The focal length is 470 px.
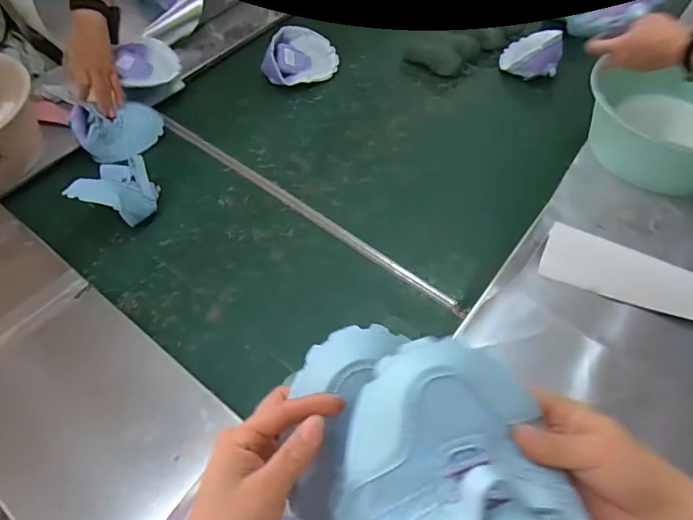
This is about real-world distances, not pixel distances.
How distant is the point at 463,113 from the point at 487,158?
0.416 ft

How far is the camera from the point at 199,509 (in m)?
0.28

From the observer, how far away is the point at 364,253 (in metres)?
0.77

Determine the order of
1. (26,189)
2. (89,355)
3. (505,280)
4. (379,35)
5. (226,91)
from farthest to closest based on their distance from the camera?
(379,35) > (226,91) > (26,189) > (505,280) > (89,355)

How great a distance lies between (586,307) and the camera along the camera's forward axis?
672 mm

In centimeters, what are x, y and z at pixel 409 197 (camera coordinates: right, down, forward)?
(11.5, -11.5, 86.5)

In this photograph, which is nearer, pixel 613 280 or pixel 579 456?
pixel 579 456

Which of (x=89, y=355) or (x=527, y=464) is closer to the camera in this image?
(x=527, y=464)

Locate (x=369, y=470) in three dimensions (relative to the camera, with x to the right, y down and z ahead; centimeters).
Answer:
(1.4, 12.5, 27.9)

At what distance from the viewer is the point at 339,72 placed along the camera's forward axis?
41.45 inches

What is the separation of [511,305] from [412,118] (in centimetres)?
46.0

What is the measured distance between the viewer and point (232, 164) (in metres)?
0.90

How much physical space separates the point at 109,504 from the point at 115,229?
17.04 inches

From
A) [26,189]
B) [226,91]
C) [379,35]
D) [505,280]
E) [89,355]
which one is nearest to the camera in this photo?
[89,355]

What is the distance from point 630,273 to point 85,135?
94.1 centimetres

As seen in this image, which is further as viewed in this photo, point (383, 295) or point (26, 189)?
point (26, 189)

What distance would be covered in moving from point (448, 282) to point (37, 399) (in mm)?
594

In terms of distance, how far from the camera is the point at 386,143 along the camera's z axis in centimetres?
92.6

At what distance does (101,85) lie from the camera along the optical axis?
0.86 m

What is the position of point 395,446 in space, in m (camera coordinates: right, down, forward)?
(0.029, 0.110, 0.277)

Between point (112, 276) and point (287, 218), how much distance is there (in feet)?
0.98

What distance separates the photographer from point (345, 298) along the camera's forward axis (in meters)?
0.71

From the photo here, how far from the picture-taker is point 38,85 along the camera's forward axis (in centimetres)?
96.3
